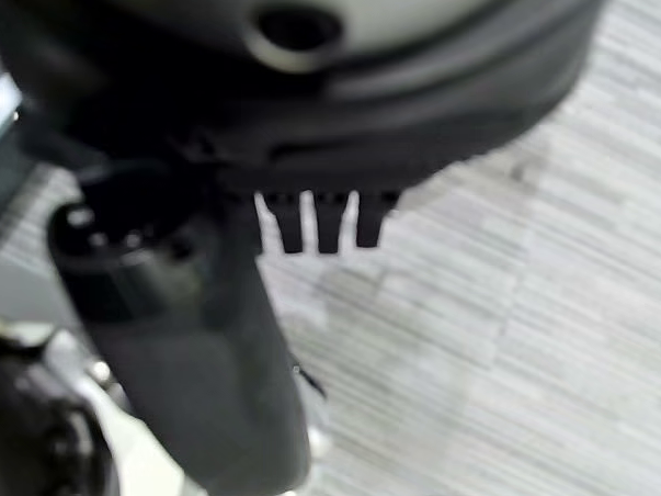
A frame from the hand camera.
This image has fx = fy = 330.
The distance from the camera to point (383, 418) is 560 mm.
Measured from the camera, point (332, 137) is 54 mm away.
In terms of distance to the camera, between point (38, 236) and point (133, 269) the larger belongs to point (38, 236).
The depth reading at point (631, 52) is 805 mm.
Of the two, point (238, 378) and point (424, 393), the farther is point (424, 393).
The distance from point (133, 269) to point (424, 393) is 611 mm.
